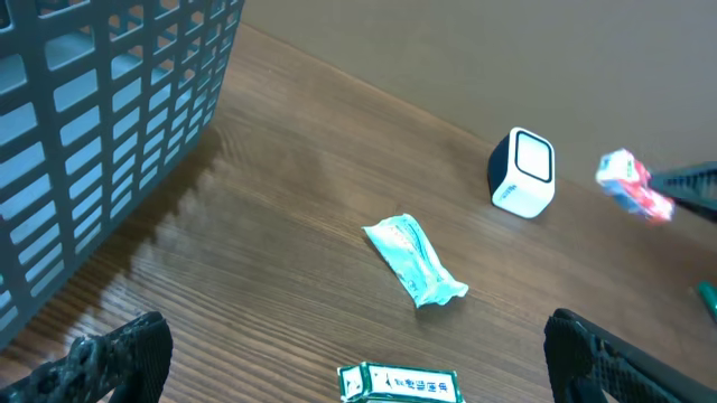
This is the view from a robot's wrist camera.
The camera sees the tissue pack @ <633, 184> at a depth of 37.1 cm.
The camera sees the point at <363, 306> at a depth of 37.5 cm.
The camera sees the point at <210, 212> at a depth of 37.6 cm.
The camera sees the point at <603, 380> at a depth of 7.2 cm.
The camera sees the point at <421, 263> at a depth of 40.9 cm.
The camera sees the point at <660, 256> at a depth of 69.5 cm.
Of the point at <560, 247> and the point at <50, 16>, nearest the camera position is the point at <50, 16>.
